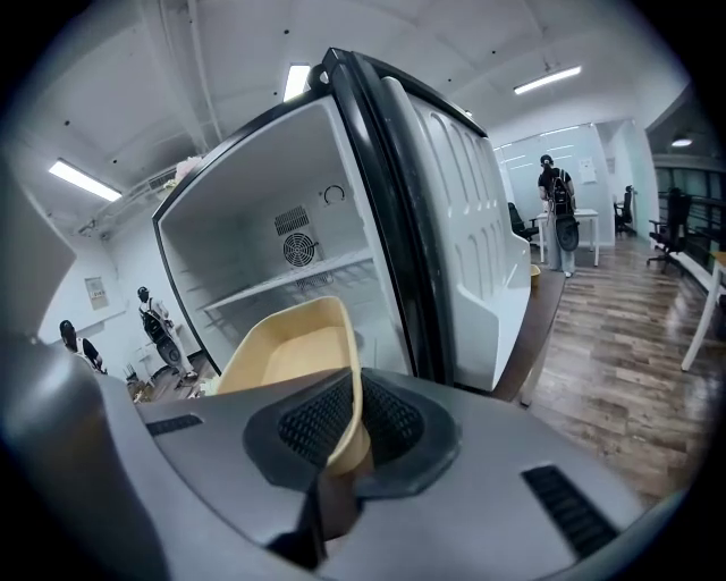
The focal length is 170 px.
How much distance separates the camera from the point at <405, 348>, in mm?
The depth is 215 millimetres.
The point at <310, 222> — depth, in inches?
Around 15.2 inches.
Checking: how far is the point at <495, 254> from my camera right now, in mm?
The point at <495, 254> sits about 285 millimetres away.
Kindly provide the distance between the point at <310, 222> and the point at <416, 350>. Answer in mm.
I get 353 millimetres.
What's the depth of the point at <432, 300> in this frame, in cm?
It's roughly 14.8 centimetres from the lens.
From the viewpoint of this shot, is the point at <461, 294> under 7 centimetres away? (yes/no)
No.
